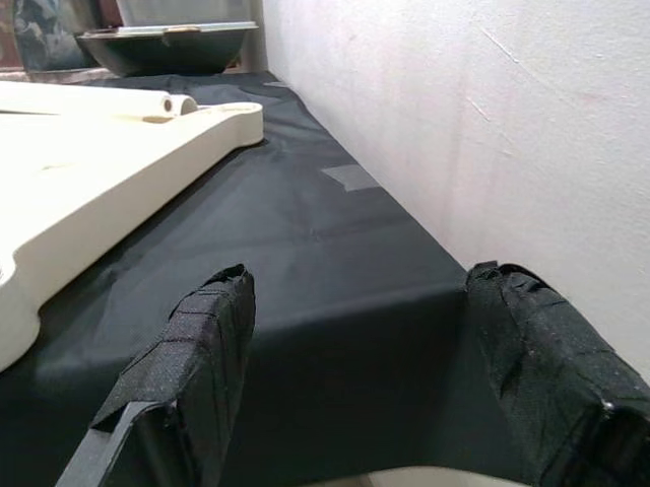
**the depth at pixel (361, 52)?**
The z-distance from the camera to pixel (361, 52) is 50.2 centimetres.

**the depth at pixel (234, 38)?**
The z-distance from the camera to pixel (234, 38) is 94.0 centimetres.

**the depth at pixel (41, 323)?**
The z-distance from the camera to pixel (41, 323) is 21.3 centimetres.

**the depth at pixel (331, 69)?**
The z-distance from the camera to pixel (331, 69) is 60.0 centimetres.

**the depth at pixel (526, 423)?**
The z-distance from the camera to pixel (526, 423) is 7.7 centimetres.

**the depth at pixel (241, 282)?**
The z-distance from the camera to pixel (241, 282) is 9.7 centimetres.

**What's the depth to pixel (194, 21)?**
Pixel (194, 21) is at a depth of 96.3 centimetres.

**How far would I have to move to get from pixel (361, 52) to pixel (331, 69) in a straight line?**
A string stretched from pixel (361, 52) to pixel (331, 69) would measure 10.5 centimetres.

